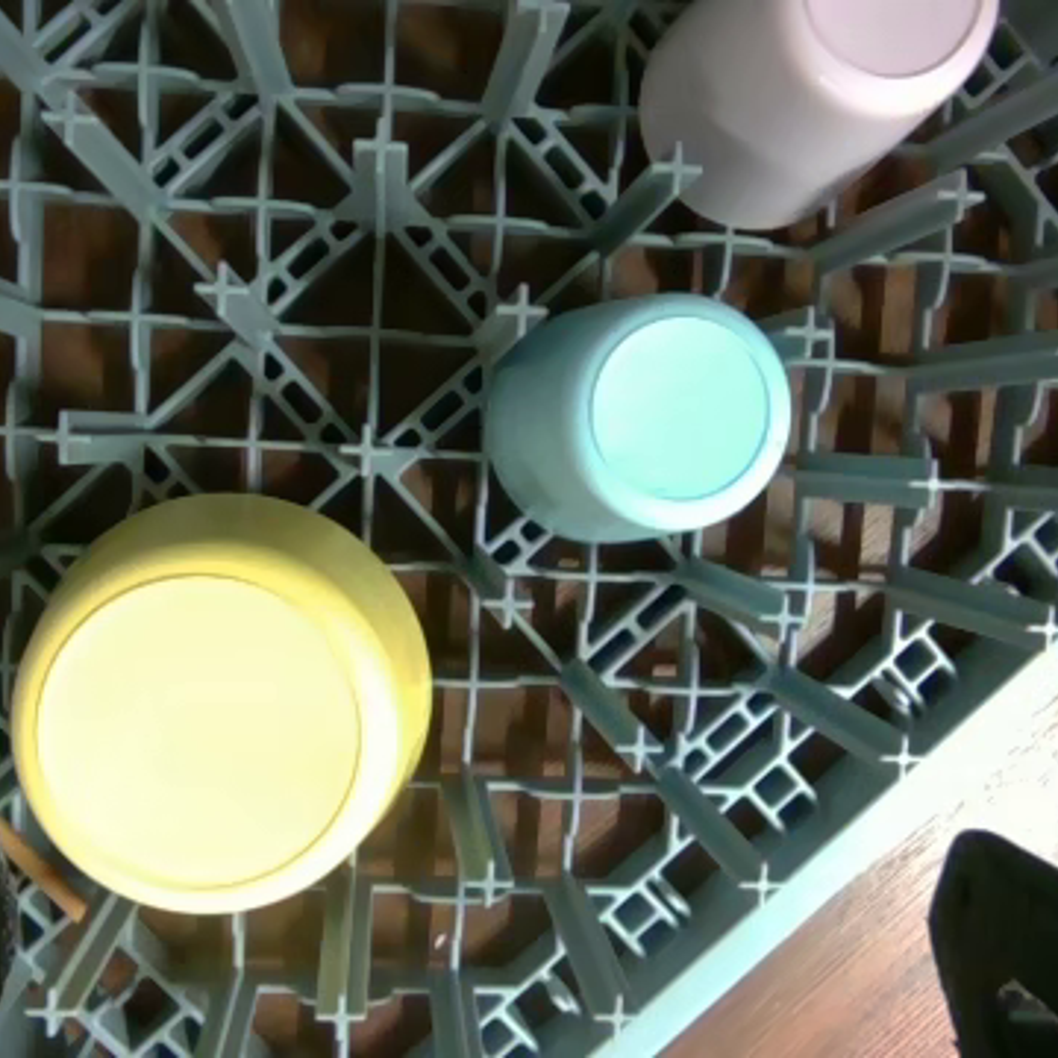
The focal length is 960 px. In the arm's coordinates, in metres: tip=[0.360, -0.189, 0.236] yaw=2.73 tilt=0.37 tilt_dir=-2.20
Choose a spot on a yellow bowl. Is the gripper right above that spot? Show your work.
Yellow bowl: at (221, 677)
Spot straight below the gripper: (408, 603)
Error right in the picture ~ -0.047 m
Error up in the picture ~ -0.012 m
Picture right, in the arm's axes = (cos(yaw), sin(yaw)) = (cos(2.73), sin(2.73)) = (-0.916, 0.400)
Picture up, in the arm's axes = (-sin(yaw), cos(yaw)) = (-0.400, -0.916)
Move = error right * picture right + error up * picture up = -0.047 * (-0.916, 0.400) + (-0.012) * (-0.400, -0.916) = (0.048, -0.008) m
Target = tip + move = (0.360, -0.189) + (0.048, -0.008) = (0.408, -0.197) m
Distance to move = sqrt(0.048**2 + (-0.008)**2) = 0.049 m
Lined up (within 0.02 m)? 0.049 >= 0.02, so no
